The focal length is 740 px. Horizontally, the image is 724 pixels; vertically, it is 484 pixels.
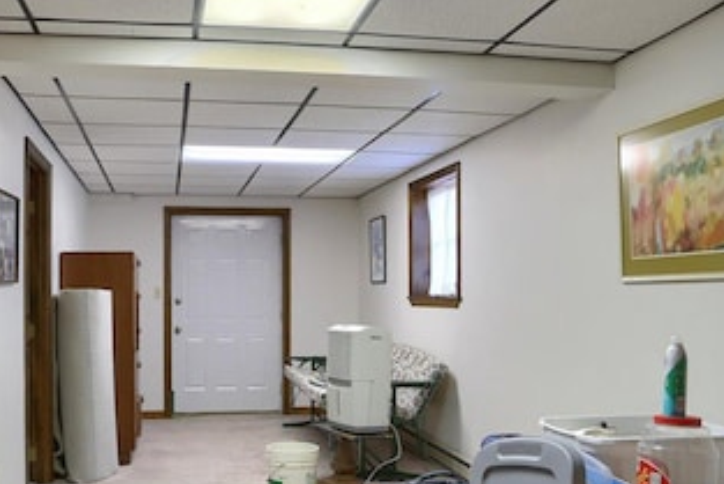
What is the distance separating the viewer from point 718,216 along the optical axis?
2.82 m

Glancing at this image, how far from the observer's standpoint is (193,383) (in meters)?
7.38

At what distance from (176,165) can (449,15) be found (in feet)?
10.7

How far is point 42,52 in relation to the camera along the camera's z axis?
9.51 ft

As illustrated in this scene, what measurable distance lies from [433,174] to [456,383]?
1.54 m

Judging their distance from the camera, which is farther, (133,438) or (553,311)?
(133,438)

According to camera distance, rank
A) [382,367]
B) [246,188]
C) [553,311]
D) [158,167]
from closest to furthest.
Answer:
[553,311] < [382,367] < [158,167] < [246,188]

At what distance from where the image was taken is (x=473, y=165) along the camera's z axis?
16.3 ft

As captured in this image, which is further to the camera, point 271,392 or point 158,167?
point 271,392

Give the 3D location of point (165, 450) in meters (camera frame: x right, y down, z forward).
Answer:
(-1.58, 1.67, 5.69)

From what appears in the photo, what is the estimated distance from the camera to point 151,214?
7.29 meters

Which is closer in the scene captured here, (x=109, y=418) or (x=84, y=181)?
(x=109, y=418)

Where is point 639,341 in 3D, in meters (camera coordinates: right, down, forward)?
(1.15, 0.43, 3.24)

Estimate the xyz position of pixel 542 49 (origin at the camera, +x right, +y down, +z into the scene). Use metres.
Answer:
(0.74, -0.79, 3.31)

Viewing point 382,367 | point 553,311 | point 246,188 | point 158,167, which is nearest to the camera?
point 553,311

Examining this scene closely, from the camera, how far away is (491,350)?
4618 mm

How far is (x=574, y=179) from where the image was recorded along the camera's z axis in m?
3.79

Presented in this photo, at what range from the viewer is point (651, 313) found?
3.18 metres

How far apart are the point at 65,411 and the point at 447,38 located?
3.42m

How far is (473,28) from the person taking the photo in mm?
3006

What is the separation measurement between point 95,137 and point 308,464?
7.82 feet

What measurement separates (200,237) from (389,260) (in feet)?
6.89

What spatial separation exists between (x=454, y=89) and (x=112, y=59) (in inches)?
59.8
